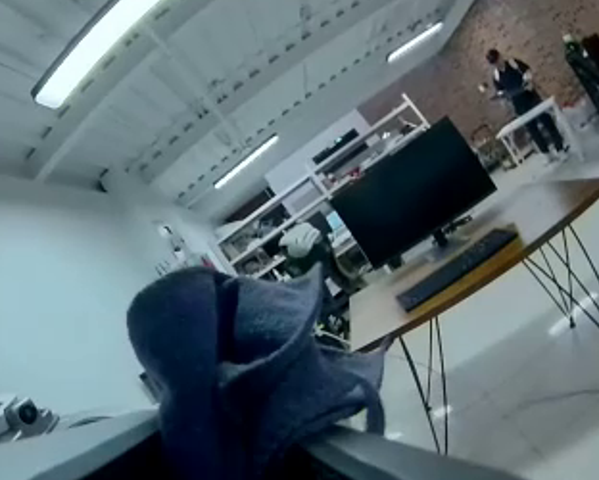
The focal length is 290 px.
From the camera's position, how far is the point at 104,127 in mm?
2152

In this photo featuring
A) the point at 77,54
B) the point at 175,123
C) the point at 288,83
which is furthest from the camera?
the point at 288,83

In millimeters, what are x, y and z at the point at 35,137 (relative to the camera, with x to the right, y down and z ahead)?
(-1957, -876, 1606)

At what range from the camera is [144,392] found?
152.7 cm

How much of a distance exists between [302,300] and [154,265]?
2852mm

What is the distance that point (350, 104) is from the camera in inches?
183.76

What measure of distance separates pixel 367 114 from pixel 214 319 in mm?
5282

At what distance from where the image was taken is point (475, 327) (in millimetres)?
1853

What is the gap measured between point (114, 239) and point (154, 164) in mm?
1284

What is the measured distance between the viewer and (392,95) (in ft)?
15.912

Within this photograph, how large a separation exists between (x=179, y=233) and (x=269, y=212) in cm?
143.6

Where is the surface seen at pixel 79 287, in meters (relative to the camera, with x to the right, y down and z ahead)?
(-1.502, 0.304, 1.606)

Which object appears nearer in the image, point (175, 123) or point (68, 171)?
point (68, 171)

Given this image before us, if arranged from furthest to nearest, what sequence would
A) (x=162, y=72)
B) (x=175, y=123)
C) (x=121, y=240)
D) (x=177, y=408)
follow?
(x=175, y=123)
(x=121, y=240)
(x=162, y=72)
(x=177, y=408)

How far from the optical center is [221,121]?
10.518 ft

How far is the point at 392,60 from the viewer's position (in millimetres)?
4423

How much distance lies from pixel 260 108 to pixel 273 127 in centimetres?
65.4

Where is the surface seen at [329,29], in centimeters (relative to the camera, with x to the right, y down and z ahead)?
(45.1, -245.8, 314.6)

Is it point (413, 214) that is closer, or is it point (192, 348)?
point (192, 348)

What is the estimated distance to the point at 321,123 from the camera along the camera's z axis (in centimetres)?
461.5

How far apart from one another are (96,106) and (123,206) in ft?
4.064

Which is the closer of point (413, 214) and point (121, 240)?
point (413, 214)

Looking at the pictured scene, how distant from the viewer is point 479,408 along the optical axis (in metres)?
1.216
